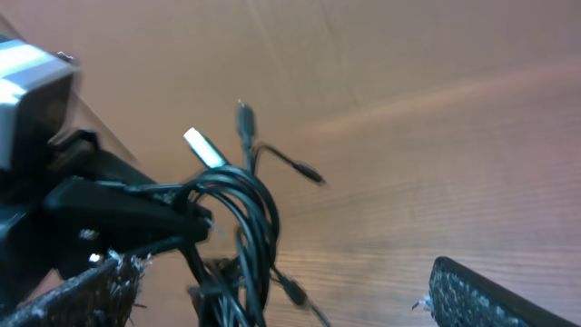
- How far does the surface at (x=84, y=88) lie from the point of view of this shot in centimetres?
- 88.0 cm
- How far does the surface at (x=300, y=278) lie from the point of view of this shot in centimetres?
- 40.9 cm
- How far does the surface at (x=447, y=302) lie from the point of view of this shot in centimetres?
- 8.6 cm
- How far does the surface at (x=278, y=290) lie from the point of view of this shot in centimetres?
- 41.1 cm
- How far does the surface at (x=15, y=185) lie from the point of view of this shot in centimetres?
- 14.3 cm
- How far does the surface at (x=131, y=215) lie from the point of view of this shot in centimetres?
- 15.6 cm
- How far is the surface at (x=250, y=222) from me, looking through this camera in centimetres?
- 15.3 cm
